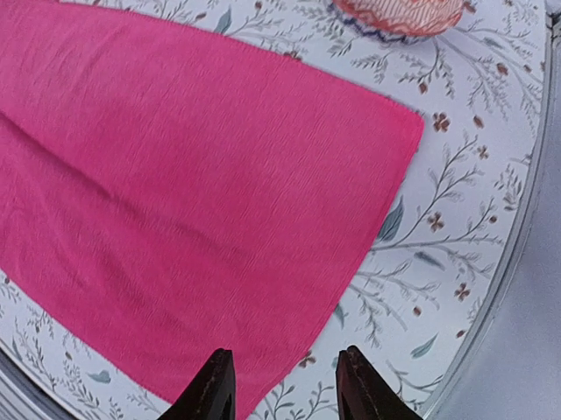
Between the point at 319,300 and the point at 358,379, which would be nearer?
the point at 358,379

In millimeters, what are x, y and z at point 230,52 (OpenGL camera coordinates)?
(-41, 124, -213)

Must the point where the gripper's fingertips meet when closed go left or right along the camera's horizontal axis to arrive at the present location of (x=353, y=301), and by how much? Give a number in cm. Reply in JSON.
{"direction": "right", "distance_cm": 5.0}

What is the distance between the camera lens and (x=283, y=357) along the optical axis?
0.20m

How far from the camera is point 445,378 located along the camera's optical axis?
0.20m

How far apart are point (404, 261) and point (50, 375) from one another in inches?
13.56

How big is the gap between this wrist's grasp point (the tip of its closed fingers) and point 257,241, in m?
0.12

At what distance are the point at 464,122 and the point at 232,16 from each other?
0.698 feet

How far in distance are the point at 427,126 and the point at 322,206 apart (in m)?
0.10

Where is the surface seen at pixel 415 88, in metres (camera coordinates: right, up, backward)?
(0.106, 0.095, -0.209)

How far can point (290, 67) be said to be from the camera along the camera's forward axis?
0.694ft

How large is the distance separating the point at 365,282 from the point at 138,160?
0.19 metres

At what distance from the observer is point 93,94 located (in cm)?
21.4

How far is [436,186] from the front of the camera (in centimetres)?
20.5

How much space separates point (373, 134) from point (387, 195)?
0.05 m

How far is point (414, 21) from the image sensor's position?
19.6cm

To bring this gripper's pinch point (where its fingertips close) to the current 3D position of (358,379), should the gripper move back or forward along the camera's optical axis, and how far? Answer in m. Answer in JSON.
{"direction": "back", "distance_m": 0.022}

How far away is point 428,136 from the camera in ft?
0.68

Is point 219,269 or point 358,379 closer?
point 358,379

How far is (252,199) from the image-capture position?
20.7 cm

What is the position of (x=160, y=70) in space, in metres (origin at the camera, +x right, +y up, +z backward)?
(-0.099, 0.113, -0.214)

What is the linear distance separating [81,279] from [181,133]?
147 millimetres

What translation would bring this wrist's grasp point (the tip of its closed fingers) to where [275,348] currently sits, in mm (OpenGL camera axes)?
(-6, -50, -107)

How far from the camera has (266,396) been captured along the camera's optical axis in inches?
7.83
